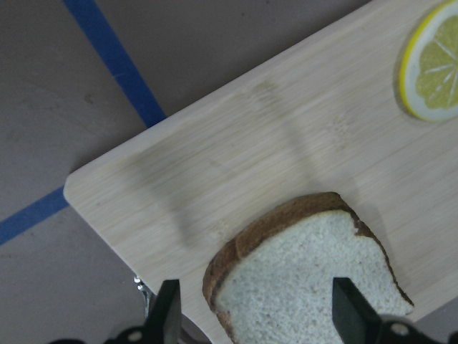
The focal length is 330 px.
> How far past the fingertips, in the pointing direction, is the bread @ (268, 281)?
around 2.0cm
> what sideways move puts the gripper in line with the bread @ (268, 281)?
0.8cm to the right
